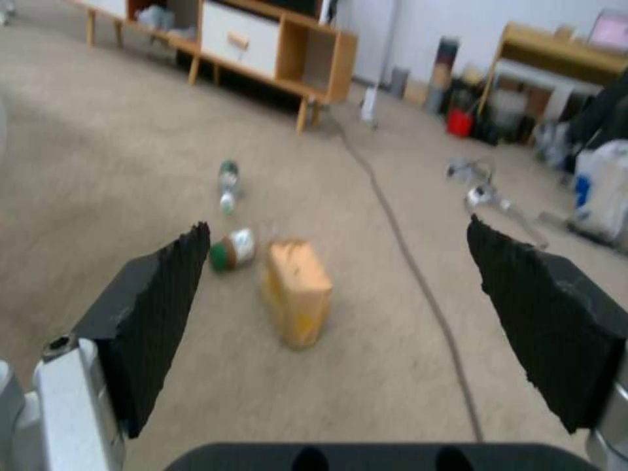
The tan box at pixel (298, 290) — depth? No need to be exact. Reply in plain English.
I'd estimate 53 cm.

How much larger is the depth of the spot at pixel (177, 161) than that of the small green-capped bottle at pixel (232, 248)? No need to be exact. Reply in plain English.
Estimated 36 cm.

Say the depth of the spot at pixel (4, 199). No need to be exact. Reply in plain English.
65 cm, roughly.

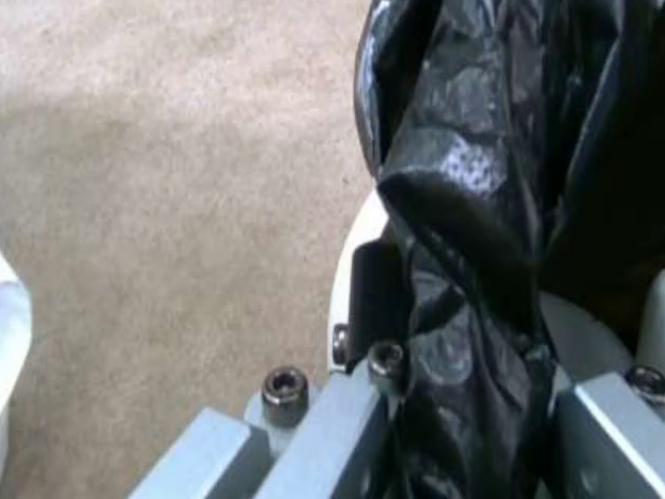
The spot at pixel (355, 457) — depth? No need to be exact. Reply in plain English.
I'd estimate 9 cm.

How much larger is the depth of the spot at pixel (90, 129) than that of the spot at pixel (235, 259)? No need to be exact. Reply in plain English.
Estimated 18 cm.

Say the depth of the spot at pixel (338, 187). No need to be exact. Reply in plain English.
76 cm, roughly.

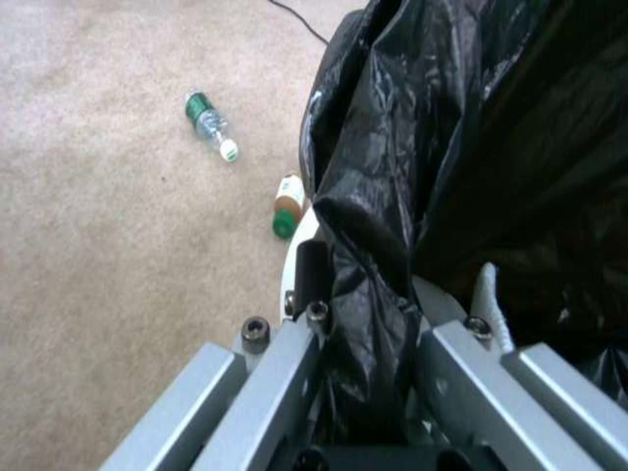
The small green-capped bottle at pixel (287, 205) — depth? No need to be exact. Reply in plain English.
I'd estimate 57 cm.

How much larger is the depth of the spot at pixel (242, 91) than that of the spot at pixel (273, 167)? No need to be exact. Reply in plain English.
Estimated 16 cm.

Say the depth of the spot at pixel (139, 151). No need to be exact. Reply in plain English.
68 cm, roughly.

